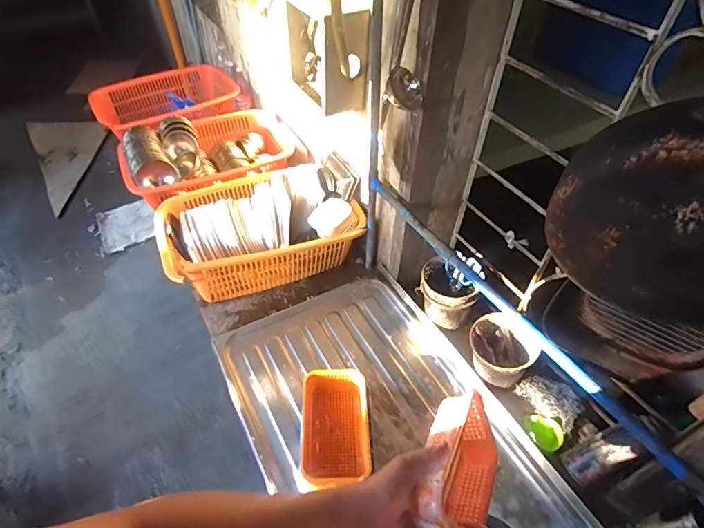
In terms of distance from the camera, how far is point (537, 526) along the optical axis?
77.3 cm

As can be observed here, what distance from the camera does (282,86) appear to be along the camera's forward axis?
1.582m

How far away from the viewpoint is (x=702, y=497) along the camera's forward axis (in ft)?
1.771

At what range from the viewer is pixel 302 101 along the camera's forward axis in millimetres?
1620

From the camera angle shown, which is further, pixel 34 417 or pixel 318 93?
pixel 34 417

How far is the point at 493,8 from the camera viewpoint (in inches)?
29.05

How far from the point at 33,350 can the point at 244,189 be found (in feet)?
4.391

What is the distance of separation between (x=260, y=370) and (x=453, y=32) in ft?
2.606

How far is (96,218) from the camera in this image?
2.307 m

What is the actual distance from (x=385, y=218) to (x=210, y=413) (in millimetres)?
1076

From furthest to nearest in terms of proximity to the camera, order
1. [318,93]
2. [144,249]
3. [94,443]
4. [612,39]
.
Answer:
[144,249] > [612,39] > [94,443] > [318,93]

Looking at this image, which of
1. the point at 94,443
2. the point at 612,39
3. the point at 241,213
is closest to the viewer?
the point at 241,213

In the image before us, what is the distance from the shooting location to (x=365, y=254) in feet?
3.987

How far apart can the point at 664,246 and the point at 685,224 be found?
30mm

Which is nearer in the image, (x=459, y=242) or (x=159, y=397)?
(x=459, y=242)

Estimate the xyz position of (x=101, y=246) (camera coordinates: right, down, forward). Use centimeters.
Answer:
(-132.9, -9.2, 218.7)

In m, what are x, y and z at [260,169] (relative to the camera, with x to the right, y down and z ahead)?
(-0.286, -0.290, 1.302)

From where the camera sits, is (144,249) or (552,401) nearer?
(552,401)

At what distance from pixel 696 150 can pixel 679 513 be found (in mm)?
558

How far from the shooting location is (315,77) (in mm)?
1023

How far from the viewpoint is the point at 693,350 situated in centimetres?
63.7

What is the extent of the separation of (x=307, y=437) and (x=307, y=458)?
41 mm

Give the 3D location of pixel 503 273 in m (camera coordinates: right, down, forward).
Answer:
(0.360, 0.023, 1.018)
